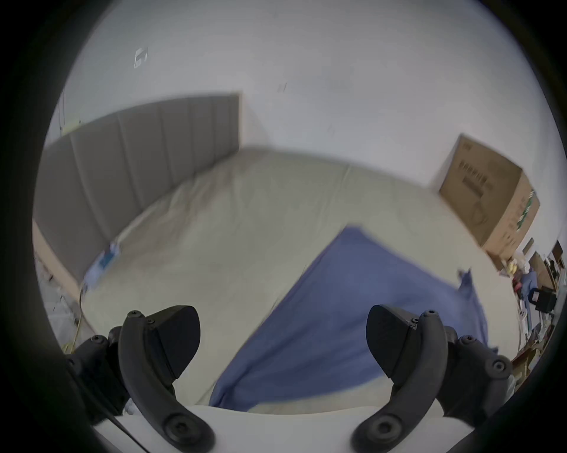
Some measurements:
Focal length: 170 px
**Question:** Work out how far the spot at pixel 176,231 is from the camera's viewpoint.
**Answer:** 15.5in from the camera.

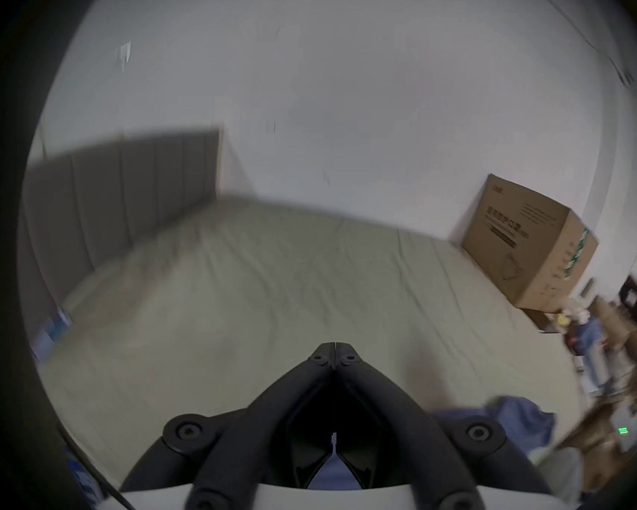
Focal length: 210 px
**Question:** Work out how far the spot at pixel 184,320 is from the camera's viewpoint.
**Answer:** 12.9in from the camera.

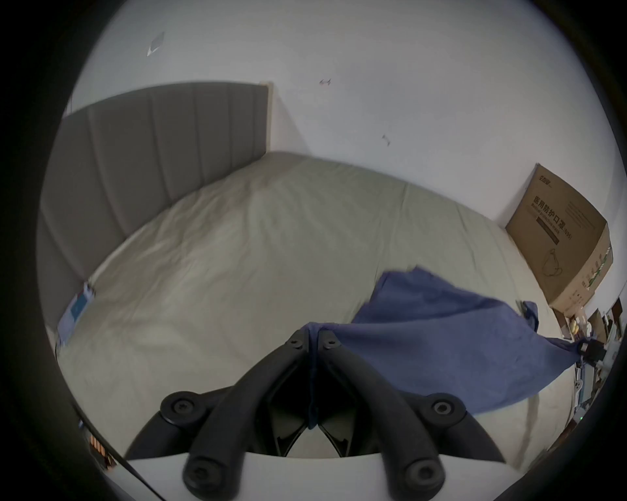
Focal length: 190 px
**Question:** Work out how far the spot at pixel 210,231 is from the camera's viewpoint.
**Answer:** 14.0in from the camera.

